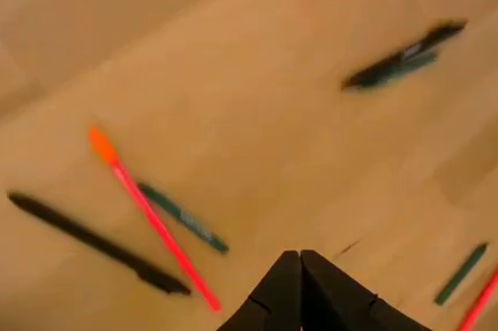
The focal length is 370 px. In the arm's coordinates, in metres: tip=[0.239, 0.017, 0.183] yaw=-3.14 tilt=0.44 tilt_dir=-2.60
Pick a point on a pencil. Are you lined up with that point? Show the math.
Pencil: at (494, 281)
Spot straight below the gripper: (181, 200)
Gap right in the image ≈ 0.350 m
Gap up in the image ≈ -0.108 m
Image right, in the arm's axes = (cos(yaw), sin(yaw)) = (cos(-3.14), sin(-3.14)) = (-1.000, -0.002)
Image up, in the arm's axes = (-sin(yaw), cos(yaw)) = (0.002, -1.000)
Move = gap right * image right + gap up * image up = 0.350 * (-1.000, -0.002) + (-0.108) * (0.002, -1.000) = (-0.350, 0.107) m
New position = tip + move = (0.239, 0.017) + (-0.350, 0.107) = (-0.111, 0.124) m
Length of the move = sqrt((-0.350)^2 + 0.107^2) = 0.366 m
Lined up (within 0.02 m)? 0.366 >= 0.02, so no
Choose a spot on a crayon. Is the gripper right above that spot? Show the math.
Crayon: at (461, 273)
Spot straight below the gripper: (181, 200)
Gap right in the image ≈ 0.302 m
Gap up in the image ≈ -0.093 m
Image right, in the arm's axes = (cos(yaw), sin(yaw)) = (cos(-3.14), sin(-3.14)) = (-1.000, -0.002)
Image up, in the arm's axes = (-sin(yaw), cos(yaw)) = (0.002, -1.000)
Move = gap right * image right + gap up * image up = 0.302 * (-1.000, -0.002) + (-0.093) * (0.002, -1.000) = (-0.302, 0.092) m
New position = tip + move = (0.239, 0.017) + (-0.302, 0.092) = (-0.063, 0.109) m
Length of the move = sqrt((-0.302)^2 + 0.092^2) = 0.316 m
Lined up (within 0.02 m)? 0.316 >= 0.02, so no
